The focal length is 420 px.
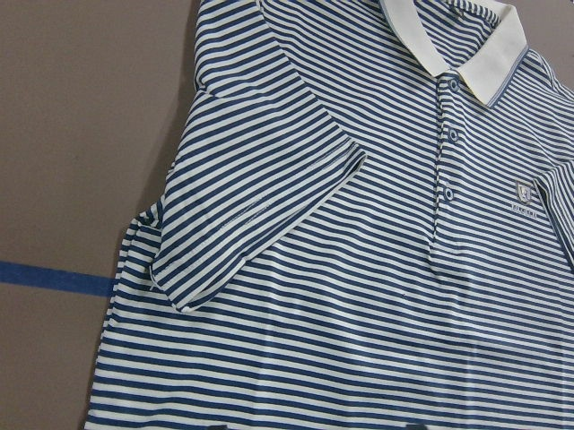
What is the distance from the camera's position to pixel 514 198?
0.368m

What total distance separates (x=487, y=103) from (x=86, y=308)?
13.86 inches

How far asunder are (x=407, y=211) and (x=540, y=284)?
0.151 metres

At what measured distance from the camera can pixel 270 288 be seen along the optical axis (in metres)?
0.254

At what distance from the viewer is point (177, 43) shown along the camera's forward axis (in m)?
0.264

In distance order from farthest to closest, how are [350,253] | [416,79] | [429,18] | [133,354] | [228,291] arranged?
[429,18], [416,79], [350,253], [228,291], [133,354]

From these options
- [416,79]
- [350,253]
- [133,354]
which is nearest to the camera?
[133,354]

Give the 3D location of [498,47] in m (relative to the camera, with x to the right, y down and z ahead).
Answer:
(0.197, -0.160, 0.389)

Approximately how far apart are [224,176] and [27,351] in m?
0.135

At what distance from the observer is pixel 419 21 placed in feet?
1.178

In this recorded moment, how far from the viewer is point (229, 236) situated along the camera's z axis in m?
0.244

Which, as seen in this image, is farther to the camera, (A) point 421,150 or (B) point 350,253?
(A) point 421,150

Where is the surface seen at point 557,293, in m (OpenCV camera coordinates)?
(0.238, 0.067, 0.367)

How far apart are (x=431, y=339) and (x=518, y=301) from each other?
0.329 feet

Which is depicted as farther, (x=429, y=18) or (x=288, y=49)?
(x=429, y=18)

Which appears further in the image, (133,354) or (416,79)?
(416,79)

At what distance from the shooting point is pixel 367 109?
1.031 ft

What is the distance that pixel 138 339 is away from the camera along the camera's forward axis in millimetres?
219

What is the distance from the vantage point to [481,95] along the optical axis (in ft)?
1.200

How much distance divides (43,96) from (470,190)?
309 mm

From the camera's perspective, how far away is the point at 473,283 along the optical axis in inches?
12.76

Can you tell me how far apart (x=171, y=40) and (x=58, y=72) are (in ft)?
0.229

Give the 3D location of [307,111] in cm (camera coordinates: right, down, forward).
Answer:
(1.3, -7.3, 28.6)
